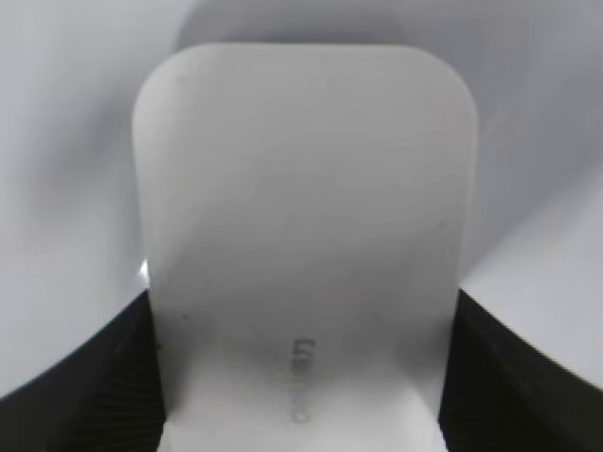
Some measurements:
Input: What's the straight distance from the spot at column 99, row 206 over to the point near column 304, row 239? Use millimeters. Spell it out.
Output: fifty-eight millimetres
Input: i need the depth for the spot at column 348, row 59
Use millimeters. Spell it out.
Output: eighty millimetres
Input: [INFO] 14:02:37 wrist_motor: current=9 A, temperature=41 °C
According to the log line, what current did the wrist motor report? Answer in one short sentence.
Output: The wrist motor reported a current of 9 A.
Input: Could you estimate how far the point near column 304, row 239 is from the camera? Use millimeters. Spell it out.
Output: eighty-nine millimetres
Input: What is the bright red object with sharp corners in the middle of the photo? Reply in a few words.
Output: It's pale grey with rounded corners, not red
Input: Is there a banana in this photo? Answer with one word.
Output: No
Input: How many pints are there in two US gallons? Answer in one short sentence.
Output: There are 16 US pints in two US gallons.
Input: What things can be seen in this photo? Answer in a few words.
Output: A pale grey rounded object, dark gripper parts, a pale background
